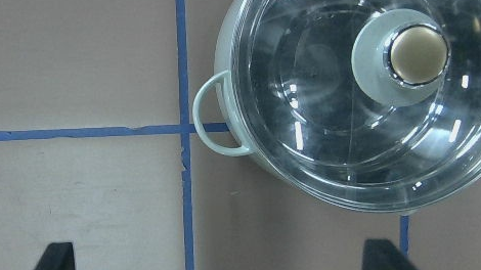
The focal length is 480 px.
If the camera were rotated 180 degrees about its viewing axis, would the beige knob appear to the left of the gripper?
yes
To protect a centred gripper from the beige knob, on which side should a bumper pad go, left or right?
right
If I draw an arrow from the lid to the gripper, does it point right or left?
left
